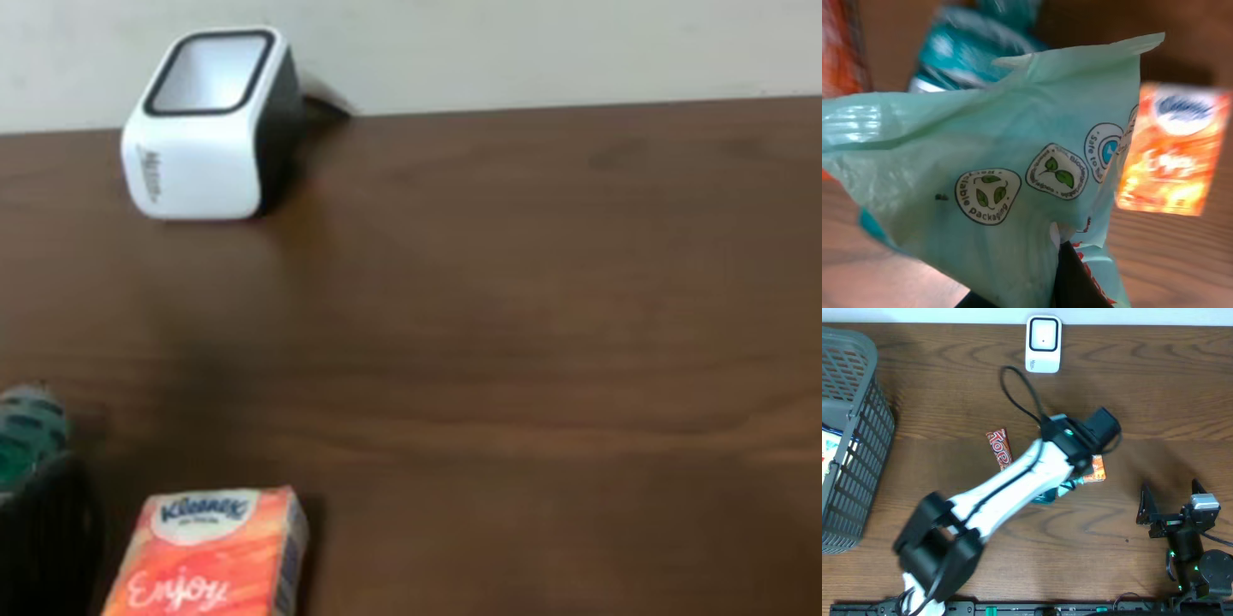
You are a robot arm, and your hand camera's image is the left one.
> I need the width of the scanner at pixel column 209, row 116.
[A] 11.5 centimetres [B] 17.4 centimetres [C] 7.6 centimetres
A
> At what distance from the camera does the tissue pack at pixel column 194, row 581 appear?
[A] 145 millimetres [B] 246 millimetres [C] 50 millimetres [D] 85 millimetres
B
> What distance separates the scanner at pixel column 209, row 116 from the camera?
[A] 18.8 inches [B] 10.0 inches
A
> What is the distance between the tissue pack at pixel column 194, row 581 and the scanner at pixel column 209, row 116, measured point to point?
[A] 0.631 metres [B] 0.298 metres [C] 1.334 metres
B
